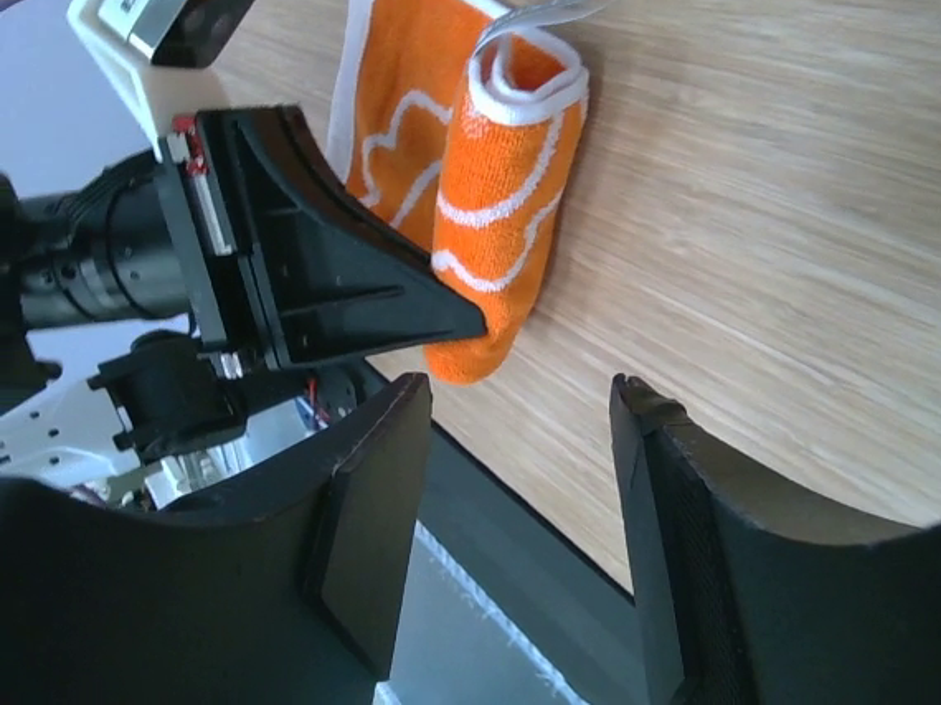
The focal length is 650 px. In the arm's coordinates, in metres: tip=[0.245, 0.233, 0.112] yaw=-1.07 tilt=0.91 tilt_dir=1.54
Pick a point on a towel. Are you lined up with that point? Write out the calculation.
Towel: at (456, 126)
Going straight down, the gripper lands at: (752, 273)
Offset right in the picture ≈ -0.090 m
Offset up in the picture ≈ 0.040 m
Picture right, in the arm's axes = (cos(yaw), sin(yaw)) = (cos(-1.07), sin(-1.07)) = (0.480, -0.877)
Picture up, in the arm's axes = (-sin(yaw), cos(yaw)) = (0.877, 0.480)
Move = offset right × picture right + offset up × picture up = -0.090 × (0.480, -0.877) + 0.040 × (0.877, 0.480) = (-0.008, 0.098) m
Target = tip + move = (0.245, 0.233) + (-0.008, 0.098) = (0.237, 0.331) m
Length of the move = √((-0.008)² + 0.098²) = 0.098 m
Lined up (within 0.02 m)? 0.098 ≥ 0.02, so no
